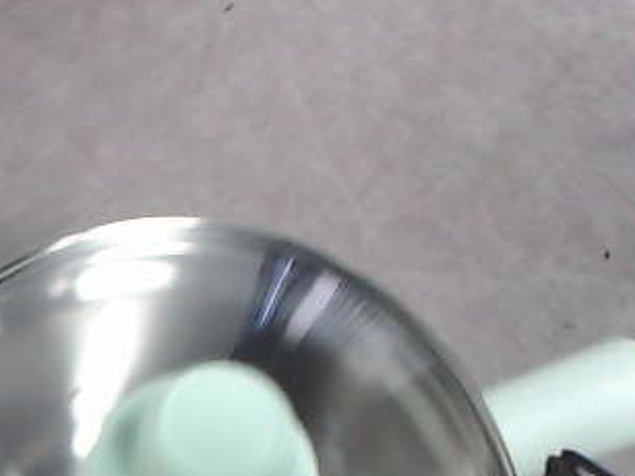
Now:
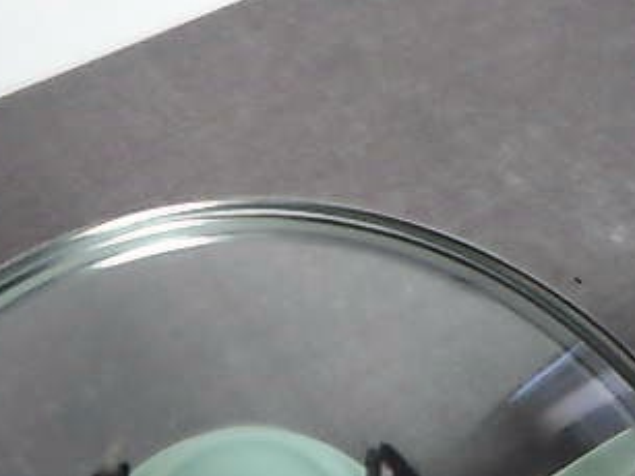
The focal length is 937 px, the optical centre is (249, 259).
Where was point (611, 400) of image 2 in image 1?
moved
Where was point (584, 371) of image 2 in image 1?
moved
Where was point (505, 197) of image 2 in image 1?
out of view
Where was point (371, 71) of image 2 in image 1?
out of view
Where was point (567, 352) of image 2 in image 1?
moved
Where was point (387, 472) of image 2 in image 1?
on the gripper
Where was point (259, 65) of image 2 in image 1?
out of view
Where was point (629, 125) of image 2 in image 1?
out of view
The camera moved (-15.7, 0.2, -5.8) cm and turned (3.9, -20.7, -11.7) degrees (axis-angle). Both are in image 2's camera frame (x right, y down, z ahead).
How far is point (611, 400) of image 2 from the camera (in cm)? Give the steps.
In image 1: it moved, so can't triangulate
Estimated depth ≈ 15.8 cm
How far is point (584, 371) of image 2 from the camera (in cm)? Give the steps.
In image 1: it moved, so can't triangulate
Estimated depth ≈ 16.1 cm
